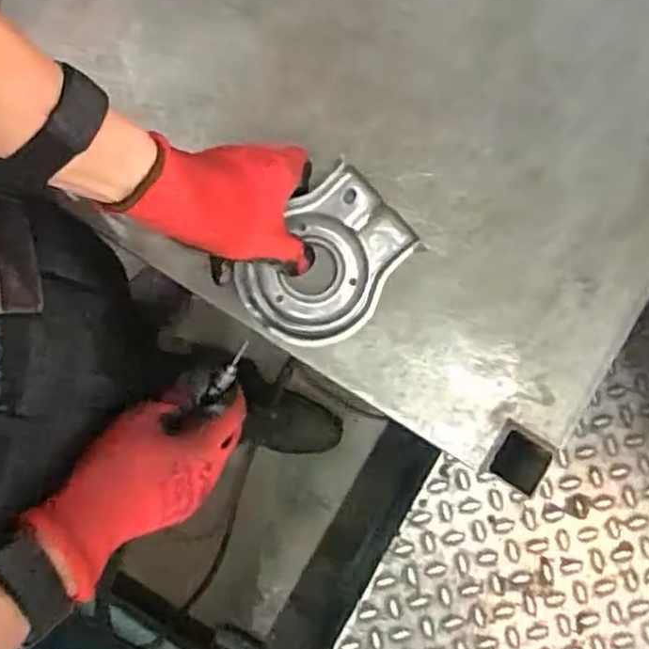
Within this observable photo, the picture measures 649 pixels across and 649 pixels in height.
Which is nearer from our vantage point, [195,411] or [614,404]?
[195,411]

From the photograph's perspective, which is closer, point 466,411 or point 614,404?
point 466,411

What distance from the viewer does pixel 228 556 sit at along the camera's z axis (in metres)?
1.18

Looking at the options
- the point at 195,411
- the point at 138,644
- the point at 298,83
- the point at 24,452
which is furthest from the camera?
the point at 138,644

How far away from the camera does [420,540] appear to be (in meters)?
0.92

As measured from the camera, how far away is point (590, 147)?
1.627ft

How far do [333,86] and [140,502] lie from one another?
32.2cm

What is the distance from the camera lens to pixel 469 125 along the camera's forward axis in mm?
498

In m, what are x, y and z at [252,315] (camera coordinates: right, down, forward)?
(-0.051, -0.009, 0.477)

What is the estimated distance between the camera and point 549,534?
922mm

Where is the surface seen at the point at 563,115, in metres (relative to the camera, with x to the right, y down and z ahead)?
(0.180, -0.159, 0.498)

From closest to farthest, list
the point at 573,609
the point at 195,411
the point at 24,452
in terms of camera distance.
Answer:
the point at 24,452 → the point at 195,411 → the point at 573,609

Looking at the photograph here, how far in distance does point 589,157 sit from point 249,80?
0.26 m

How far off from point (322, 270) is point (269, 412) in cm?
73.6

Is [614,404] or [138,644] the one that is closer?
[614,404]

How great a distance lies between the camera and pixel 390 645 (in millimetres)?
915

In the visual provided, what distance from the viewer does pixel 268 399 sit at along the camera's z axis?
121.1 centimetres

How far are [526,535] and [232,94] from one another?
700 mm

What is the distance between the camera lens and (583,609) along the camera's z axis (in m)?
0.91

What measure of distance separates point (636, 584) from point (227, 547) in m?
0.63

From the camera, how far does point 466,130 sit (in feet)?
1.63

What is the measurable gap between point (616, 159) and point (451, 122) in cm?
12.4

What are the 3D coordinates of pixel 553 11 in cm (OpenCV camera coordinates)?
(17.7, -24.3, 50.4)
